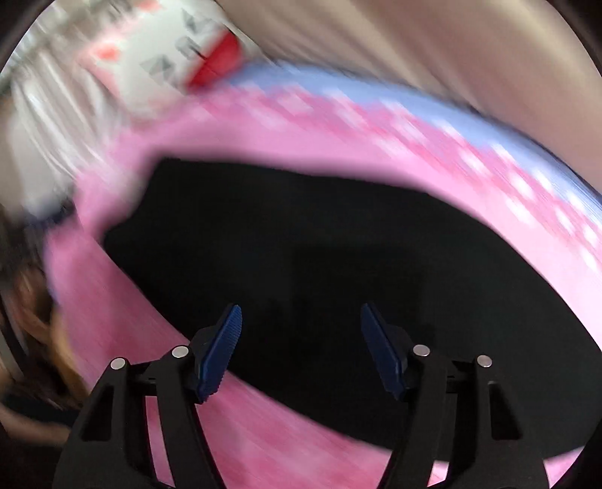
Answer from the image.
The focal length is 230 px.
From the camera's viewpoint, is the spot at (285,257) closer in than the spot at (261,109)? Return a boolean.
true
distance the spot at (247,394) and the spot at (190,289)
11.0 cm
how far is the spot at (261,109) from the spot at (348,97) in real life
15.4 cm
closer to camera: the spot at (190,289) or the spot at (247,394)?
the spot at (247,394)
